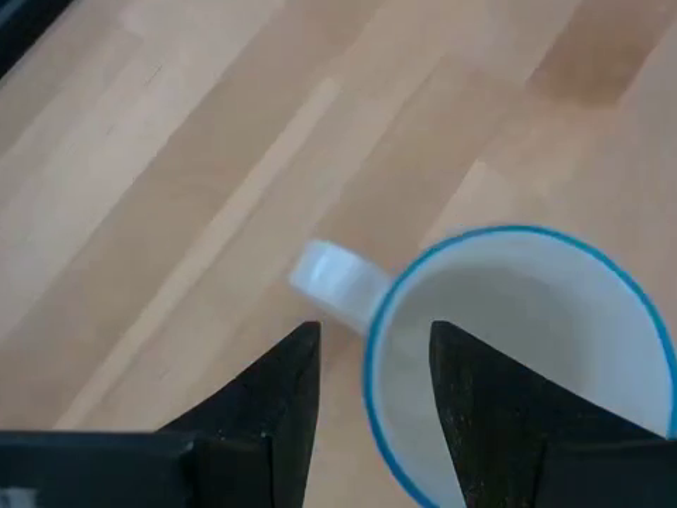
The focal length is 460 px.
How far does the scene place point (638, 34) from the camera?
26.7 cm

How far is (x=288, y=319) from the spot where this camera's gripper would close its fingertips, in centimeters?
12.7

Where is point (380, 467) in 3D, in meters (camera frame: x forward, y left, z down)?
(0.219, -0.020, 0.103)

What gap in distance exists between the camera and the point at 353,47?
10.31 inches

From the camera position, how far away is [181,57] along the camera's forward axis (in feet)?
0.846

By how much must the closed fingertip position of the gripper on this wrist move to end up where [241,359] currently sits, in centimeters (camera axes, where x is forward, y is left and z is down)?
(11.8, 5.7, 3.2)

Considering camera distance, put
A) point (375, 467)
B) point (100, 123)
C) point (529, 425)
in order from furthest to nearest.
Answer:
point (100, 123), point (375, 467), point (529, 425)

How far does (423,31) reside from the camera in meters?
0.265

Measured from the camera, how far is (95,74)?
10.01 inches

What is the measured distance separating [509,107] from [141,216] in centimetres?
21.0

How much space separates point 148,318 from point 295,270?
7.8 cm

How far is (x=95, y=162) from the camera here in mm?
244

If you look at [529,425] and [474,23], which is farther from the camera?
[474,23]

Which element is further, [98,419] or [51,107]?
[51,107]

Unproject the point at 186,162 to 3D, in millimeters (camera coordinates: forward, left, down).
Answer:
(246, 82, -49)

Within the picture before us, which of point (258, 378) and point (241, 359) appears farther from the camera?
point (241, 359)

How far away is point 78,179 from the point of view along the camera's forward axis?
0.795 feet

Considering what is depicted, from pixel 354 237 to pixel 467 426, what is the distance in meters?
0.163

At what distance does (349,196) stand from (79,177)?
0.145 metres

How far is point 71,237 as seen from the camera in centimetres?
23.6

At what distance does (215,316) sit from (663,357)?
0.609 ft

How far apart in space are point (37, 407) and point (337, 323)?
154 millimetres

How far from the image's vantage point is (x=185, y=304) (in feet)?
0.760

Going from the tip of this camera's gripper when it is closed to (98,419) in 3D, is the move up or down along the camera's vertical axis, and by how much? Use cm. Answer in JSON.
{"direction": "down", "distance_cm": 6.1}

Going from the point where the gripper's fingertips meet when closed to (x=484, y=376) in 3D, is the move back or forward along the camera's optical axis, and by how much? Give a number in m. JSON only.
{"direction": "back", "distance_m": 0.032}

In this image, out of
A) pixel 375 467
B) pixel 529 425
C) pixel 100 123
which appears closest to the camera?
pixel 529 425

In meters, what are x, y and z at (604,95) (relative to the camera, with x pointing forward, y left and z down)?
(0.259, -0.150, -0.090)
